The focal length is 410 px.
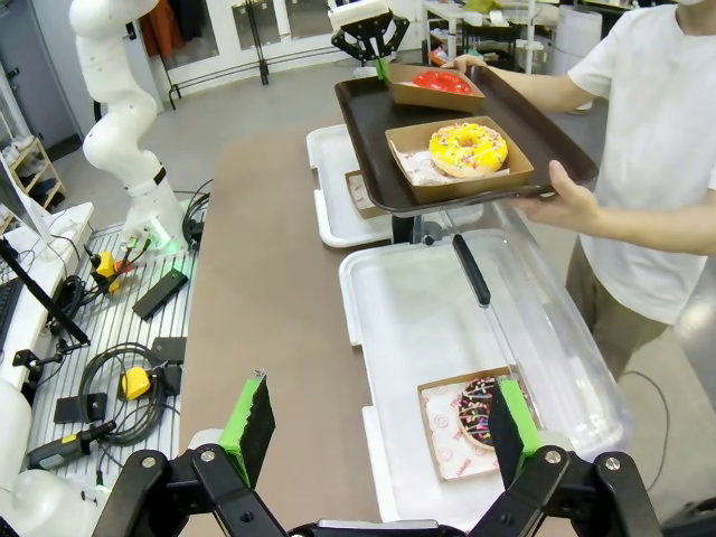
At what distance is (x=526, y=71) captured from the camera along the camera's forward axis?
2.76 metres

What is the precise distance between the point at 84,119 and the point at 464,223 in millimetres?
4142

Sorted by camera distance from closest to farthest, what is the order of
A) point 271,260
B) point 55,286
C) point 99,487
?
point 99,487
point 271,260
point 55,286

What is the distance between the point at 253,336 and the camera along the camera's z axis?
0.62m

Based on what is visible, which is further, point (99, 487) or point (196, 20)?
point (196, 20)

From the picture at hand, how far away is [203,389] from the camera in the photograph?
56.3 centimetres

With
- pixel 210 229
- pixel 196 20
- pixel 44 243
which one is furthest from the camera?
pixel 196 20

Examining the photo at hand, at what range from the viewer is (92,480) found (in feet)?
1.90

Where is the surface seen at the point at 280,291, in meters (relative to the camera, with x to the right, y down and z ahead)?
(-0.131, 0.024, 0.674)

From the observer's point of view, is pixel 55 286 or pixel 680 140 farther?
pixel 55 286

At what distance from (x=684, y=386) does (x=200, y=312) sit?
1.70 meters

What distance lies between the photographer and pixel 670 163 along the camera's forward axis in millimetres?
441

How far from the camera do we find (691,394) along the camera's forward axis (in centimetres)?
116.8

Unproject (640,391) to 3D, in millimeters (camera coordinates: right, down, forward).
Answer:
(1073, 431, 1233)

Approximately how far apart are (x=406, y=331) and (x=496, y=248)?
8.77 inches

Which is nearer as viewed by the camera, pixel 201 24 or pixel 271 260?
pixel 271 260

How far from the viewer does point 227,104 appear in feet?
10.97

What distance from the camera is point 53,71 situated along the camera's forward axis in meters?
2.71

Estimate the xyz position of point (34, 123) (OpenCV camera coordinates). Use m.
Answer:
(-3.490, -1.659, 3.129)

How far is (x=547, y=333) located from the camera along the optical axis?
54.1cm

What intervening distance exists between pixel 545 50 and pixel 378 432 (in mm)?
3425

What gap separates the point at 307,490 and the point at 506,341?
0.34m

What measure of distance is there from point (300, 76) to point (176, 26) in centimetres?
139.6
